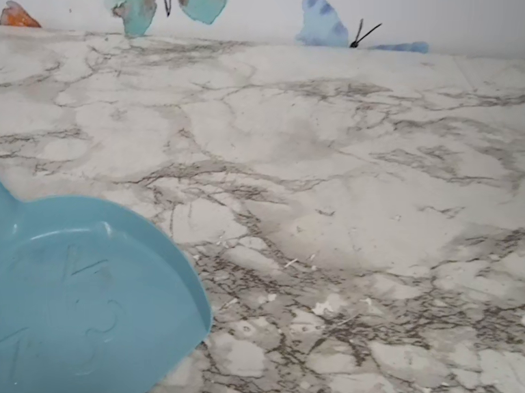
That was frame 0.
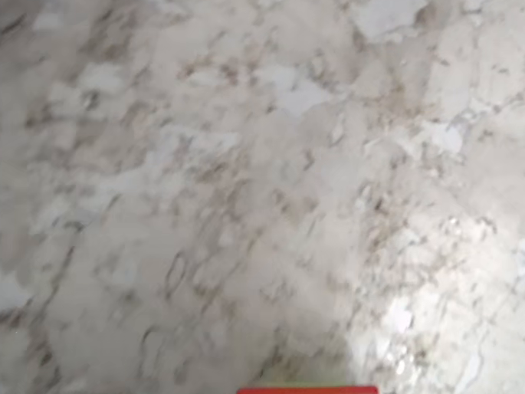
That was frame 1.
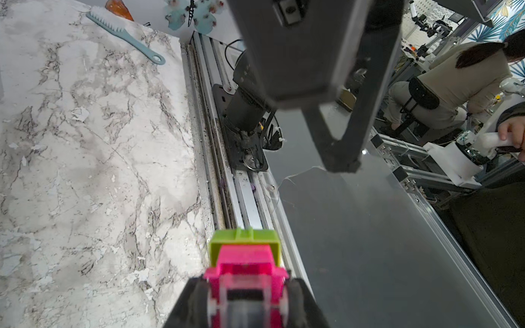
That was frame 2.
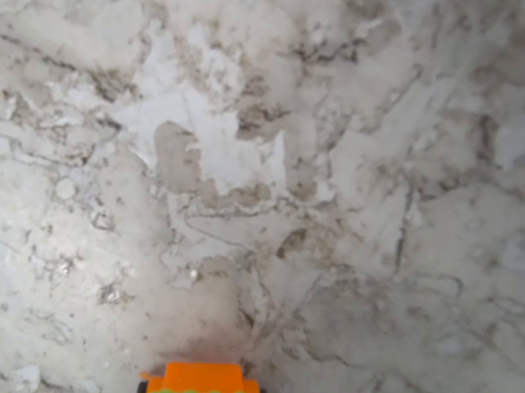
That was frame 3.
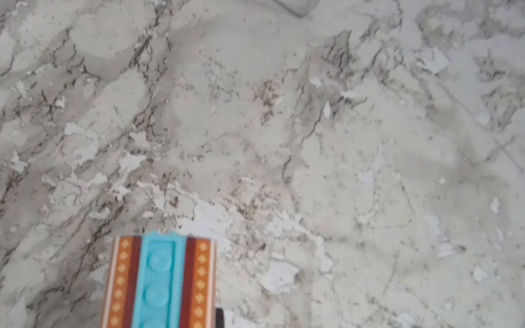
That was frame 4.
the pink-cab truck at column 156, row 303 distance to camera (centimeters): 8.5
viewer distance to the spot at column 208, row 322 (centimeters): 8.6
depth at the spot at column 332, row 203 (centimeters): 20.9
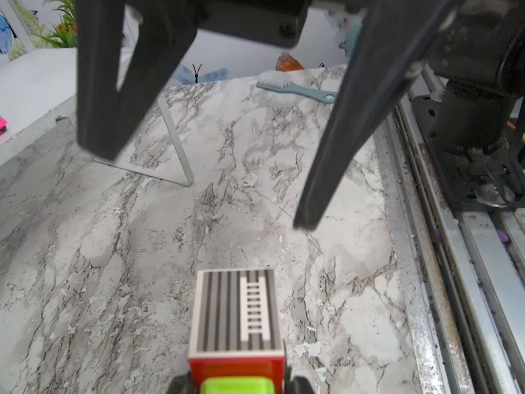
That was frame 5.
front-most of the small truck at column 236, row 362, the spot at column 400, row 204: small truck at column 236, row 362
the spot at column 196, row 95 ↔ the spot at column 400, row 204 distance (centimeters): 41.9
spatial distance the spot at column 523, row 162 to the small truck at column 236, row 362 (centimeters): 39.5
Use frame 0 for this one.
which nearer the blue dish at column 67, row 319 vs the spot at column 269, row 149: blue dish at column 67, row 319
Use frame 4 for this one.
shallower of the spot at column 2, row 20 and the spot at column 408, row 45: spot at column 2, row 20
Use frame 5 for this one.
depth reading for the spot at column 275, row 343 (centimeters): 8.0
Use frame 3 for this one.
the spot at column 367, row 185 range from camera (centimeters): 9.5
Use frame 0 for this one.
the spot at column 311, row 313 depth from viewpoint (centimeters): 28.4
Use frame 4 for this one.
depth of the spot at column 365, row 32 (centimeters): 30.5
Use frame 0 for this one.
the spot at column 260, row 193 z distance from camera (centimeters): 34.6
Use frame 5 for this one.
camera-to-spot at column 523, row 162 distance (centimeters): 35.0
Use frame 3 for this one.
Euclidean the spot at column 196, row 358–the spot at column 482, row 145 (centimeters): 7.8
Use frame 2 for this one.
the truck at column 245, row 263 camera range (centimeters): 7.7
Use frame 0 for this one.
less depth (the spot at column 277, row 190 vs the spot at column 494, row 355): spot at column 494, row 355
